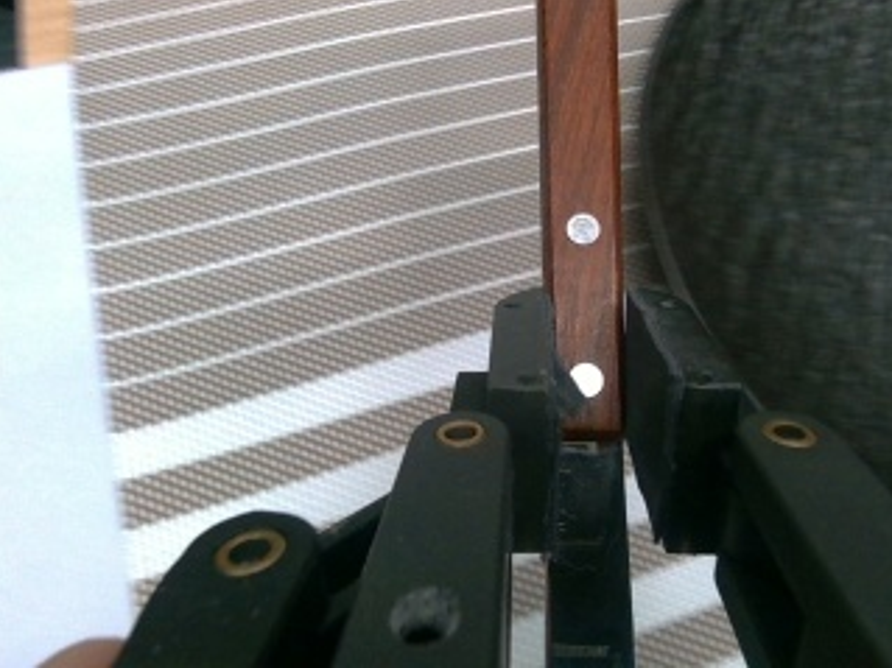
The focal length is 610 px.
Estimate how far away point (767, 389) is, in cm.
13.7
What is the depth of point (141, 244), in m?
0.158
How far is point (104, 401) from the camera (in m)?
0.146
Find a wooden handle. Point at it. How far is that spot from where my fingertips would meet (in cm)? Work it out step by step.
Where the fingertips would meet: pixel (579, 343), depth ≈ 11.2 cm
Wooden handle: pixel (577, 213), depth ≈ 9.7 cm
Forward = object depth − fingertip depth = 9.7 − 11.2 = -1.5 cm
Right of the fingertips ≈ -0.2 cm
Down from the fingertips ≈ -2.1 cm
Total distance = √(forward² + right² + down²) = √((-1.5)² + (-0.2)² + (-2.1)²) = 2.6 cm
